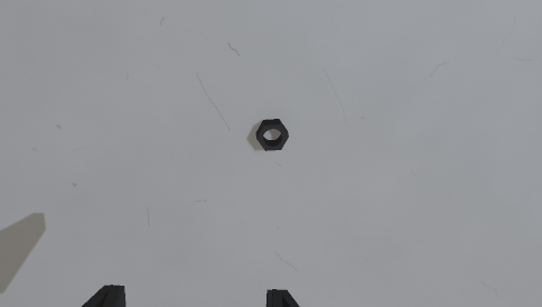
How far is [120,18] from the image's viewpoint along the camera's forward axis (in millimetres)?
266

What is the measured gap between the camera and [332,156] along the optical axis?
302 mm

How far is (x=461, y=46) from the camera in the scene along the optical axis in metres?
0.283

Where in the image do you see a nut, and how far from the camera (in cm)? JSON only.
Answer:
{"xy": [276, 142], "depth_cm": 29.3}

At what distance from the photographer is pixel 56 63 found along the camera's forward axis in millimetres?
272

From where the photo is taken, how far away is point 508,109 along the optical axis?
0.298 meters

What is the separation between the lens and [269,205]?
0.312m

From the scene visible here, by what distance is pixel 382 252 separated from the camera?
1.080 ft
